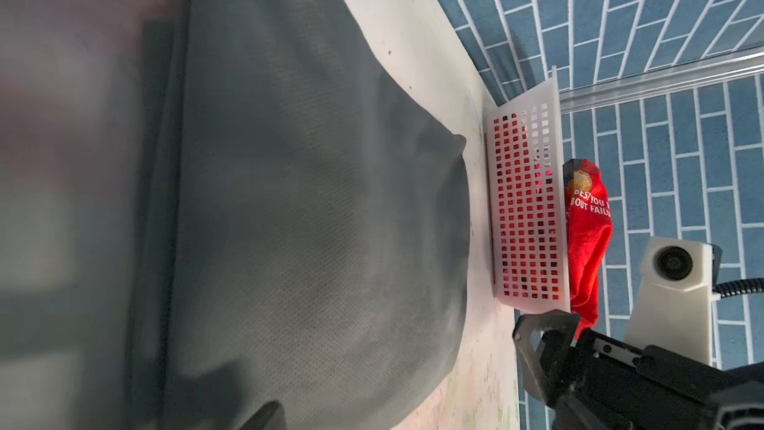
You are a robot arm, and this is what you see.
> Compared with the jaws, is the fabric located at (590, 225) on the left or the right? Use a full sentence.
With respect to the fingers, the fabric located at (590, 225) is located on the right.
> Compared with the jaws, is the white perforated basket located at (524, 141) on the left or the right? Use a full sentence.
With respect to the fingers, the white perforated basket is located on the right.
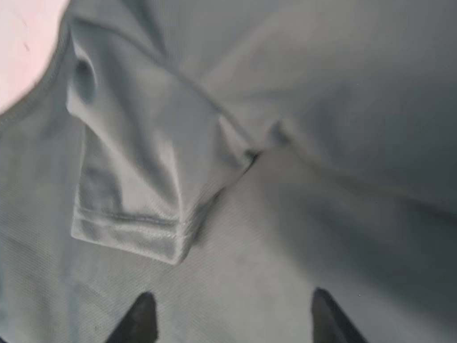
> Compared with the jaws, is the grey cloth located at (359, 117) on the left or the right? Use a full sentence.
With respect to the fingers, the grey cloth is located on the right.
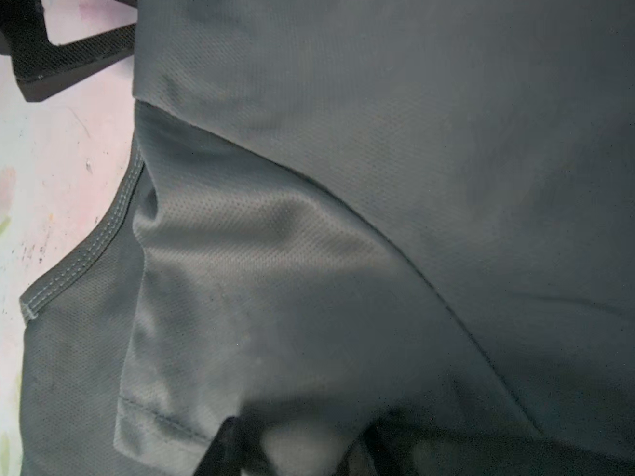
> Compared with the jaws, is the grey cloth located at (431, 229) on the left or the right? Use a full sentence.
With respect to the fingers, the grey cloth located at (431, 229) is located on the right.
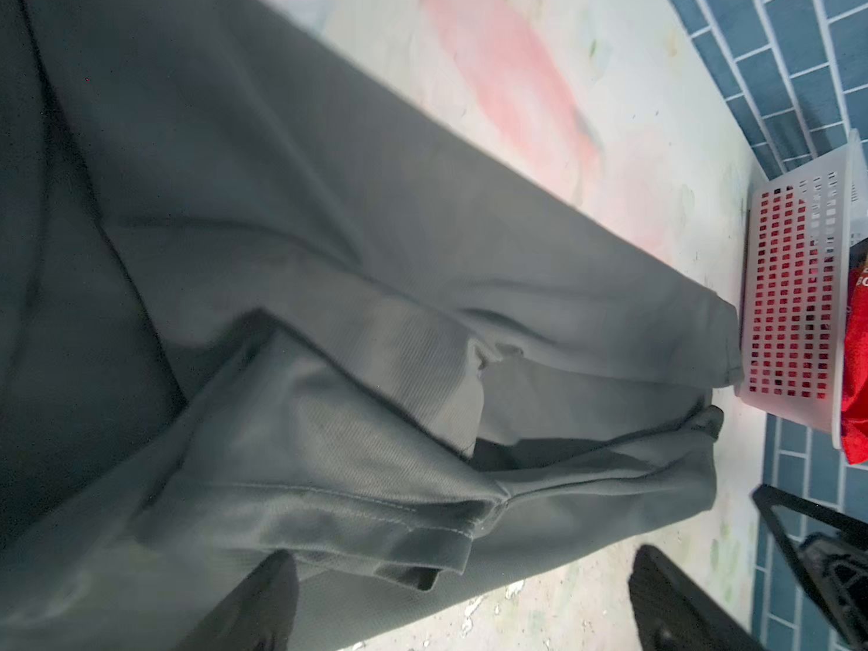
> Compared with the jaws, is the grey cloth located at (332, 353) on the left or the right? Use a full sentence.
With respect to the fingers, the grey cloth located at (332, 353) is located on the left.
